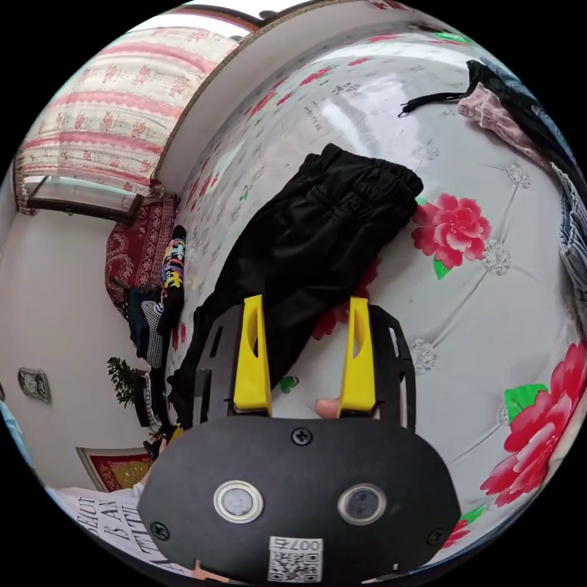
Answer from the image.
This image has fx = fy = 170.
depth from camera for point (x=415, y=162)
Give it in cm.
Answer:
12.1
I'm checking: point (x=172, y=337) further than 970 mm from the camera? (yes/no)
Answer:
No
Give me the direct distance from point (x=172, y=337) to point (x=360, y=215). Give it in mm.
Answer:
803
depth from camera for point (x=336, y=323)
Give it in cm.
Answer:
15.7
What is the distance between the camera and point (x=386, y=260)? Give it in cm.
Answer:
13.7
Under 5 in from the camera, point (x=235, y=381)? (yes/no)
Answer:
Yes
